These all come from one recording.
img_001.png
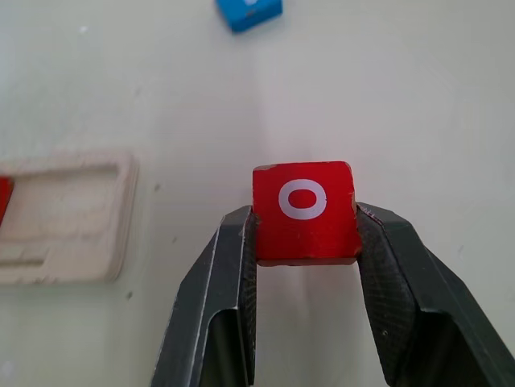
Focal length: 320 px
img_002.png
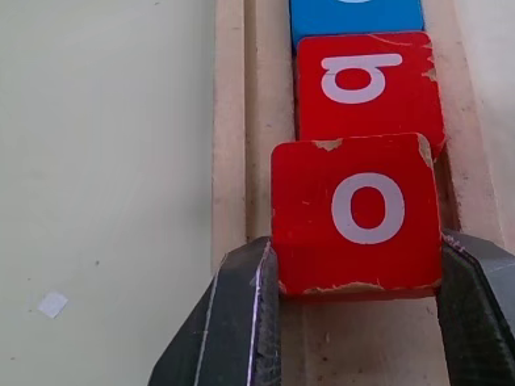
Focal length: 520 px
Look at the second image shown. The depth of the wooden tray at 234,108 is 0.12 metres.
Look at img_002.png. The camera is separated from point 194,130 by 0.12 metres.
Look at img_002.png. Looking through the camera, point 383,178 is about 0.09 metres away.
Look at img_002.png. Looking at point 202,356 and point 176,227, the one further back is point 176,227.
